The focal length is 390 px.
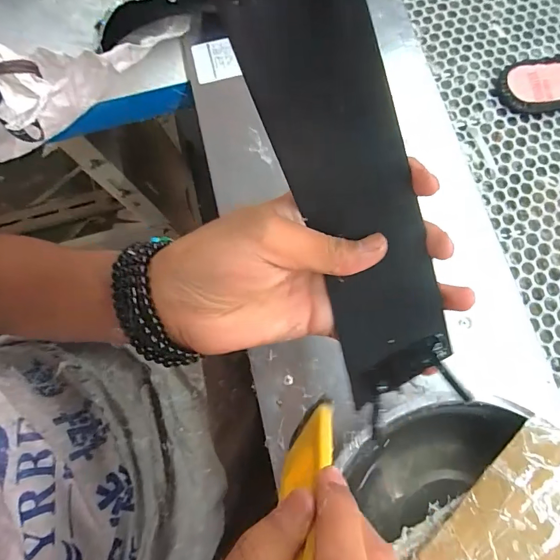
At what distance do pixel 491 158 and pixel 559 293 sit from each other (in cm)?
15.5

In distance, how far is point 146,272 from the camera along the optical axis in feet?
0.701

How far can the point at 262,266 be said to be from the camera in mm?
189

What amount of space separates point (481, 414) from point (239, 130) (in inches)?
13.29

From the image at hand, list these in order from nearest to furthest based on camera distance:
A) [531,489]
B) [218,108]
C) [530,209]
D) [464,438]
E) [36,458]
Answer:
[531,489]
[464,438]
[36,458]
[530,209]
[218,108]

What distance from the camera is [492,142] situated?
390 millimetres

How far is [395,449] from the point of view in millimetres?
290

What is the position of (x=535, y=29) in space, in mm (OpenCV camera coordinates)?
(300, -292, 425)

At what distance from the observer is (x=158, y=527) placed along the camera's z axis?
1.249ft

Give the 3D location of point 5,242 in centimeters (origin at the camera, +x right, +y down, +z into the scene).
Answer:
(-19.7, -2.6, 32.7)

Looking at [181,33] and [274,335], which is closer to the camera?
[274,335]

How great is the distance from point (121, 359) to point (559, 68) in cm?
57.0

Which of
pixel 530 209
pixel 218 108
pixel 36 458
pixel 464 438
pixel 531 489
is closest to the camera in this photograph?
pixel 531 489

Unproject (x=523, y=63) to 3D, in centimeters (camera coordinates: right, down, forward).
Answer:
(27.1, -24.0, 40.4)

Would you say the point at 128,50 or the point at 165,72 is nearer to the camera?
the point at 128,50

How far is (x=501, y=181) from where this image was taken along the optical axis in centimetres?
37.6

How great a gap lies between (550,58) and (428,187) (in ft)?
1.256

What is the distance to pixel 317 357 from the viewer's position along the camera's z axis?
1.089ft

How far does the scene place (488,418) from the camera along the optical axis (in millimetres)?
264

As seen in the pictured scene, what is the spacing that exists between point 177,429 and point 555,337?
1.221 feet

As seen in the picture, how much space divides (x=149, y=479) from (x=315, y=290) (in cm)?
27.9

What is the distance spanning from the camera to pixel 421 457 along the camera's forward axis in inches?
11.37

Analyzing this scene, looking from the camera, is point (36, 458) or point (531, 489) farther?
point (36, 458)
